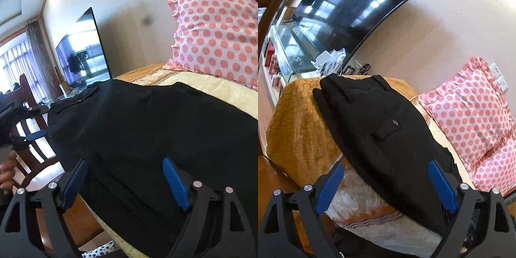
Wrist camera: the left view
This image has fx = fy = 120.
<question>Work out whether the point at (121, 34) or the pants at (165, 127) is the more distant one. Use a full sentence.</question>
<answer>Of the point at (121, 34) and the pants at (165, 127), the camera is farther from the point at (121, 34).</answer>
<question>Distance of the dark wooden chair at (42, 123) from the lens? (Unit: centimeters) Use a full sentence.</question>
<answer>The dark wooden chair at (42, 123) appears at a camera distance of 46.9 cm.</answer>
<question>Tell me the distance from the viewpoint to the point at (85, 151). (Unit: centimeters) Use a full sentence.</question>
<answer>The distance between the lens and the point at (85, 151) is 14.6 cm.</answer>
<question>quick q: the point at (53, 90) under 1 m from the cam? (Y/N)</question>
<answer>N</answer>
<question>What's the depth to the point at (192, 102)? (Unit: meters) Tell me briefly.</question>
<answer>The depth of the point at (192, 102) is 0.182 m.</answer>
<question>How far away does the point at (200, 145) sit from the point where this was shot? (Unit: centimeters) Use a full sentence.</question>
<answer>From where the picture was taken, the point at (200, 145) is about 12.0 cm away.</answer>
